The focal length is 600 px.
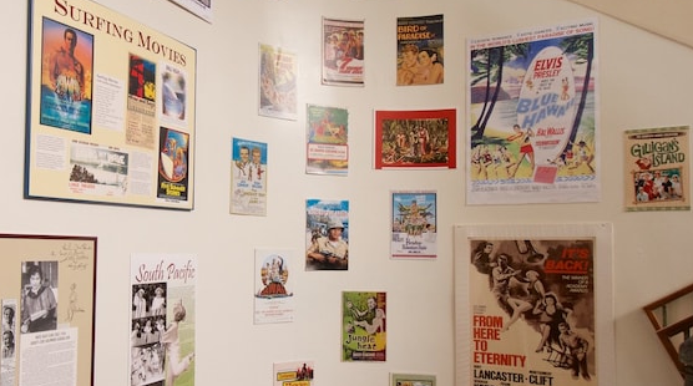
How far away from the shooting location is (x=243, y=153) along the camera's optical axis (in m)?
3.36

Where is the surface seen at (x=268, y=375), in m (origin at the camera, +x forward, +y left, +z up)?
(3.49, 0.47, -1.08)

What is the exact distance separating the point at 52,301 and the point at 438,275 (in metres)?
2.44

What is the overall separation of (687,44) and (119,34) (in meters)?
2.96

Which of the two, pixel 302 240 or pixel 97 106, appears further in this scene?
pixel 302 240

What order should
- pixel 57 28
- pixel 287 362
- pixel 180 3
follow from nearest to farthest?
1. pixel 57 28
2. pixel 180 3
3. pixel 287 362

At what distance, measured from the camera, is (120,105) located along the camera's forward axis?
2462mm

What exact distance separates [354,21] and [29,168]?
2539 mm

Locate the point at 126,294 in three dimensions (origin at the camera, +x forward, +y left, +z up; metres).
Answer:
(2.50, 0.96, -0.44)

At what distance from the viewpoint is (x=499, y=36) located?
3963 mm

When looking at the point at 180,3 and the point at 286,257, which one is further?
the point at 286,257

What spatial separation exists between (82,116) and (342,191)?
1920 millimetres

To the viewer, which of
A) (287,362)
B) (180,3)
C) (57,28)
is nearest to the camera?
(57,28)

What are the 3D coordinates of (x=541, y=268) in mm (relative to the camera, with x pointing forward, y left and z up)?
(3739, -1083, -443)

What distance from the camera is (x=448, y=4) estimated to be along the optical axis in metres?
4.05

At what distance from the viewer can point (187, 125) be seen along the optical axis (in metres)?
2.92

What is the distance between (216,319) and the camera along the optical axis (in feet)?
10.3

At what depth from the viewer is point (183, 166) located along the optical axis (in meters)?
2.87

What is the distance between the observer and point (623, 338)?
11.8ft

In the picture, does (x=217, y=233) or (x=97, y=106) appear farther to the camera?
(x=217, y=233)

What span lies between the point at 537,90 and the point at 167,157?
226 cm

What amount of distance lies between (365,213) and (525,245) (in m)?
0.93

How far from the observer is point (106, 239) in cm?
239
